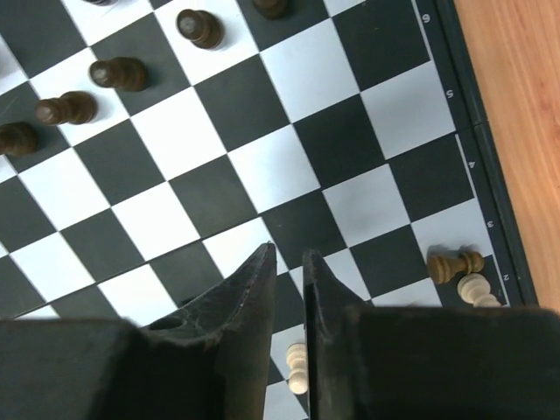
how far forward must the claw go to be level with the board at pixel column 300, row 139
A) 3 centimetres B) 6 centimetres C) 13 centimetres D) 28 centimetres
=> B
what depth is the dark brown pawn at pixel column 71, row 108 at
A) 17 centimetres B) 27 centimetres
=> A
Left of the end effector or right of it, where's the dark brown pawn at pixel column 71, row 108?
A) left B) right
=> A
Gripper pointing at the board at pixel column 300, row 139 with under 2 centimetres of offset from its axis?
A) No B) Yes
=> B
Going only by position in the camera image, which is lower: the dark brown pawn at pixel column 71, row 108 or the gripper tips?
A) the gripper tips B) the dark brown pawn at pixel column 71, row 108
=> A
